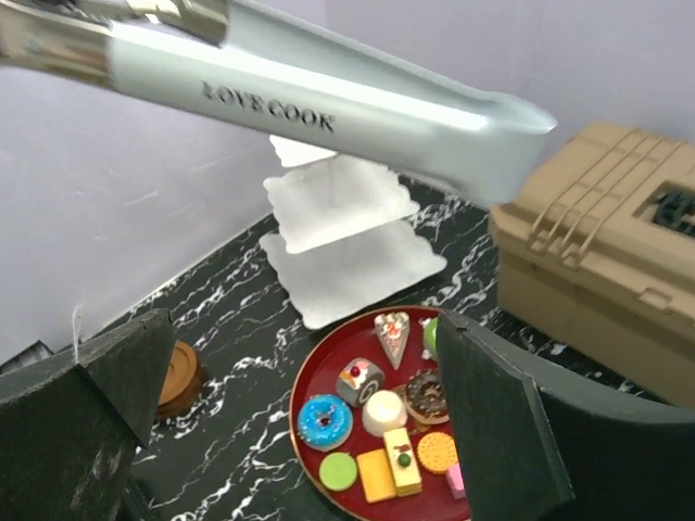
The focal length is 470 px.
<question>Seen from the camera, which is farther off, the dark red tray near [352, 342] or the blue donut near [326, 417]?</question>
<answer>The more distant is the dark red tray.</answer>
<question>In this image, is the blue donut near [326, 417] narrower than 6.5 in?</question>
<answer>Yes.</answer>
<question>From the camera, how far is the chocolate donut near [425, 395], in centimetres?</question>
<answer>It's roughly 58 cm from the lens.</answer>
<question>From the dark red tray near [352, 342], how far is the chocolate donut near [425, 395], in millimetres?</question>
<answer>About 142 mm apart.</answer>
